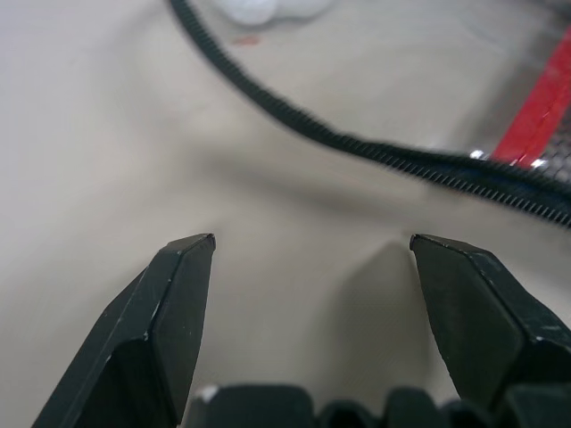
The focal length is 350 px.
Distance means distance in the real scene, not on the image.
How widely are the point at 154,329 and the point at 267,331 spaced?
0.046 metres

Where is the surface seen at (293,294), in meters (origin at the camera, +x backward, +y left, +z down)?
(-0.106, -0.002, 0.024)

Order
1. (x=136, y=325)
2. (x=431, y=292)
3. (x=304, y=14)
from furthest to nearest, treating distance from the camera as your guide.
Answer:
1. (x=304, y=14)
2. (x=431, y=292)
3. (x=136, y=325)

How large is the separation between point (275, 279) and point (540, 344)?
0.068 m

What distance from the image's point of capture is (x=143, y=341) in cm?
5.8

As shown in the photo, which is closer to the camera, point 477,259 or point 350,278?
point 477,259

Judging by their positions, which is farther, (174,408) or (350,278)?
(350,278)

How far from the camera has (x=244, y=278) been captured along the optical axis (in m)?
0.109

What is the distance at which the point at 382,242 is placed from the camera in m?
0.113

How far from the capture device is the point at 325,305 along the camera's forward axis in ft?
0.341

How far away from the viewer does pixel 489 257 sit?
7.4 centimetres

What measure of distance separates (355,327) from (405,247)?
3.1 centimetres

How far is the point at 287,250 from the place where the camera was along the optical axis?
11.4 cm

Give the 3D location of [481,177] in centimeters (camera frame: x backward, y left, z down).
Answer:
(-11.1, -6.2, -1.2)

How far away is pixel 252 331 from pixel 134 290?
4.3 cm

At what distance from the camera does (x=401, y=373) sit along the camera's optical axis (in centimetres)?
9.4

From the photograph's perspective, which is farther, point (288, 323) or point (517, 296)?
point (288, 323)

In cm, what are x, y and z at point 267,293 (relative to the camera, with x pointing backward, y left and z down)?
(-10.6, 0.6, 2.4)

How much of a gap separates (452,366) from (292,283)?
48 mm

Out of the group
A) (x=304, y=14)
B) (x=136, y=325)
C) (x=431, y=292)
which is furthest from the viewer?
(x=304, y=14)

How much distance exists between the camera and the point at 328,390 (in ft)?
0.304

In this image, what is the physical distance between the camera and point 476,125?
0.449 feet

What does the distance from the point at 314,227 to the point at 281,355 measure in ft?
0.136
